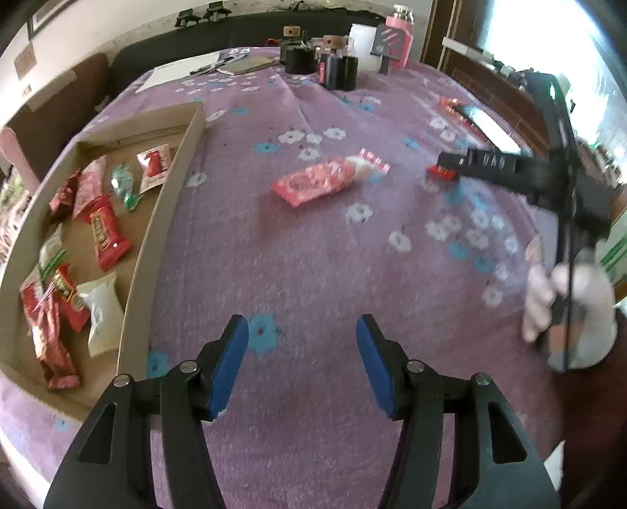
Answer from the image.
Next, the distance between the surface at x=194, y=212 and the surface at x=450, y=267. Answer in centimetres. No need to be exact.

20

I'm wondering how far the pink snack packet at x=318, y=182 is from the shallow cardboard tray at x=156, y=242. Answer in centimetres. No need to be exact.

12

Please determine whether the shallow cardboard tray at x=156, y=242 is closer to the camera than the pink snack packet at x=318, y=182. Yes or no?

yes

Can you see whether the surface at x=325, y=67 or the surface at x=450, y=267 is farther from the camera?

surface at x=325, y=67

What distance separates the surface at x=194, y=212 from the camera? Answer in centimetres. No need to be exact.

17

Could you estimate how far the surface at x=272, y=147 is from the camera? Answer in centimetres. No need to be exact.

21

